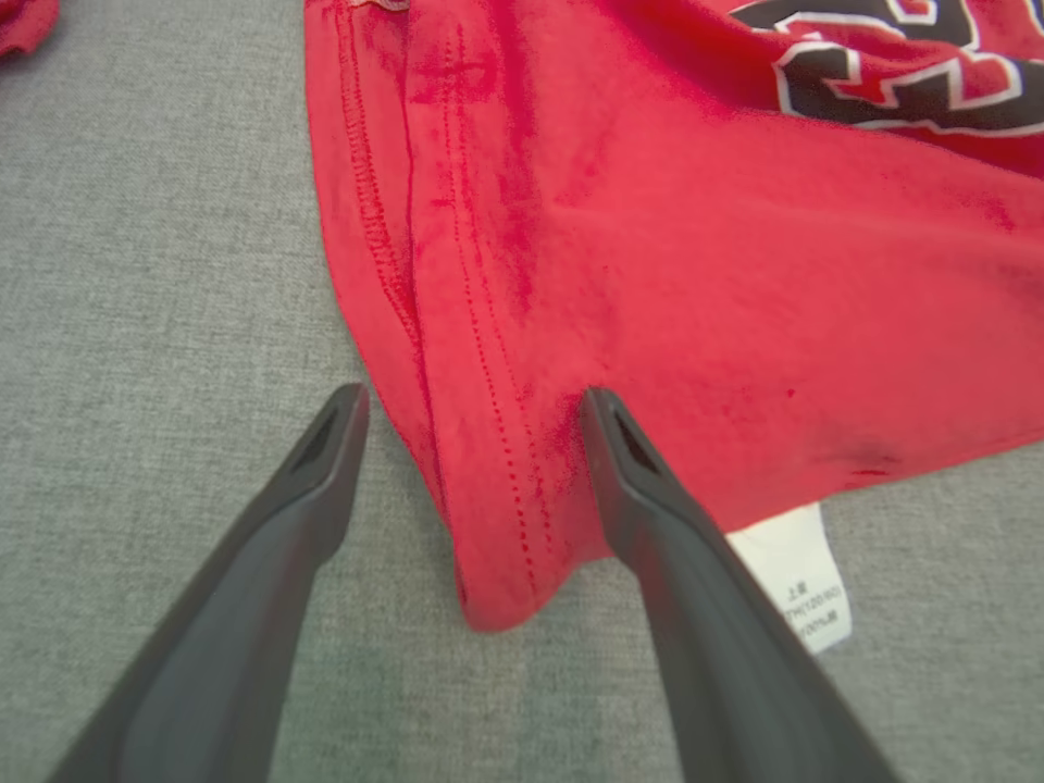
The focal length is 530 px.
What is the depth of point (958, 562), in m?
0.124
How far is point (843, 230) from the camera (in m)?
0.139
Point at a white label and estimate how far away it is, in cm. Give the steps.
Location: (802, 587)
Opposite edges: (772, 518), (822, 650)
Apparent span = sqrt((822 - 772)^2 + (650 - 518)^2) = 141 px
True span: about 3.1 cm
Depth = focal length * true span / apparent span = 530 * 3.1 / 141 = 11.7 cm
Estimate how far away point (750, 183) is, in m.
0.154
